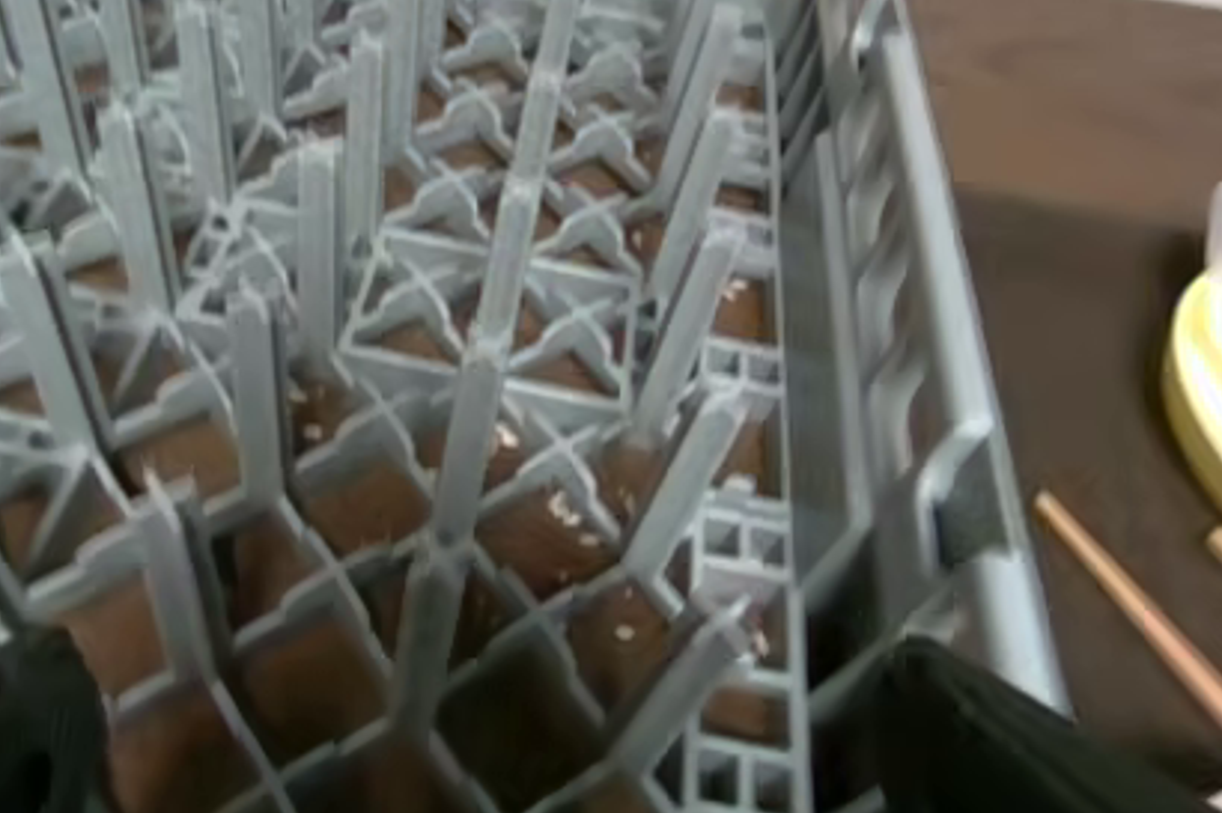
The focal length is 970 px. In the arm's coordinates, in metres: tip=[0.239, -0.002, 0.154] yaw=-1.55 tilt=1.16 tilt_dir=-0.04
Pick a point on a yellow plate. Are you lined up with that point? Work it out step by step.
Yellow plate: at (1202, 385)
Where the gripper would land, going straight down: below the picture
Error right in the picture: about 0.272 m
Error up in the picture: about 0.170 m
Picture right, in the arm's axes = (cos(yaw), sin(yaw)) = (cos(-1.55), sin(-1.55)) = (0.021, -1.000)
Picture up, in the arm's axes = (-sin(yaw), cos(yaw)) = (1.000, 0.021)
Move = error right * picture right + error up * picture up = 0.272 * (0.021, -1.000) + 0.170 * (1.000, 0.021) = (0.176, -0.268) m
Target = tip + move = (0.239, -0.002) + (0.176, -0.268) = (0.415, -0.270) m
Length of the move = sqrt(0.176^2 + (-0.268)^2) = 0.321 m
Lined up (within 0.02 m)? 0.321 >= 0.02, so no
